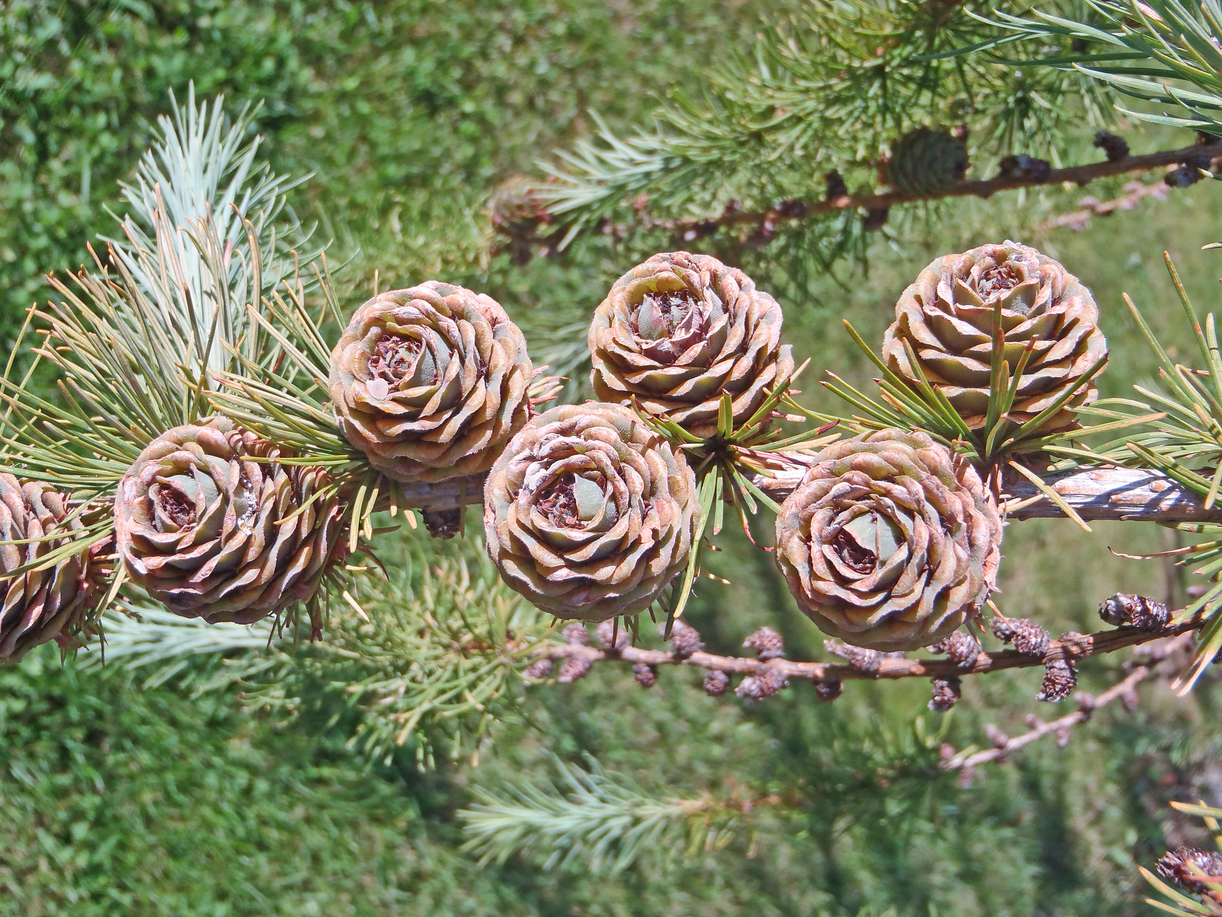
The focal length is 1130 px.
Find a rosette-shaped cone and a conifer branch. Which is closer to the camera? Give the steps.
Rosette-shaped cone: at (225, 525), depth ~ 13.2 cm
Conifer branch: at (883, 661), depth ~ 19.0 cm
Depths: 13.2 < 19.0
Closer to the camera: rosette-shaped cone
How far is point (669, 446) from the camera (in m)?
0.130
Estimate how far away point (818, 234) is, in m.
0.238
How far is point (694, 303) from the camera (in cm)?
13.4
